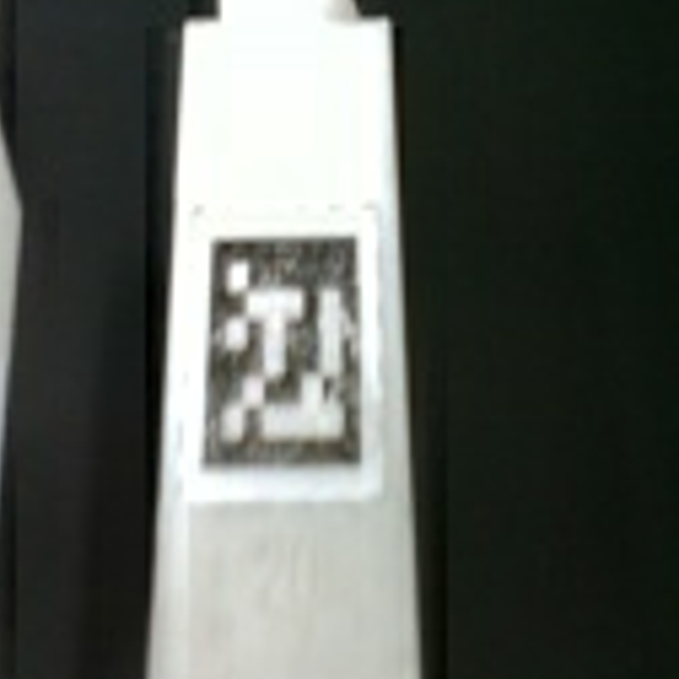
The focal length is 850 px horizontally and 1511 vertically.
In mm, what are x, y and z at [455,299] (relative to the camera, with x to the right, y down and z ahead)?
(20, -4, 147)

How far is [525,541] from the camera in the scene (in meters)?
0.133

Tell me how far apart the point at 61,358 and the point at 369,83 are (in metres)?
0.059

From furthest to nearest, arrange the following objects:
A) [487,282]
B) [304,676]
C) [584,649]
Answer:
[487,282] → [584,649] → [304,676]

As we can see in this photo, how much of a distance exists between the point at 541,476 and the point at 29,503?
0.265 ft

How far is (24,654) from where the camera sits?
12.4 centimetres

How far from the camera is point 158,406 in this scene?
5.43 inches

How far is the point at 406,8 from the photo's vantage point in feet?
0.550

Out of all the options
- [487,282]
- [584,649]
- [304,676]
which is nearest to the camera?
[304,676]

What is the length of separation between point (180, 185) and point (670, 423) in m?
0.083

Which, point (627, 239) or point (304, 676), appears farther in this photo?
point (627, 239)

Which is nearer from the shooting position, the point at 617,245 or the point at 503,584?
the point at 503,584

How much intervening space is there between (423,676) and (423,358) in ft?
0.105

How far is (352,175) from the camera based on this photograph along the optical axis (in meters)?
0.114

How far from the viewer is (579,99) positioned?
0.531 ft

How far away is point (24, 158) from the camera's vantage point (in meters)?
0.153

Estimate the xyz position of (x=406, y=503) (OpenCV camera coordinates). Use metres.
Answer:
(0.008, 0.011, 0.099)

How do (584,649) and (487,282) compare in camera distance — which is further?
(487,282)

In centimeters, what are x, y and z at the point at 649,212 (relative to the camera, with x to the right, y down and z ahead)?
(5.5, -1.3, 15.4)

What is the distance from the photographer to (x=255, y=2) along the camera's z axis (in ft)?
0.422

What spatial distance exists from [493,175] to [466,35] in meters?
0.020

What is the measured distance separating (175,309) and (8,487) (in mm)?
43

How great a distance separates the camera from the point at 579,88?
16.2 cm
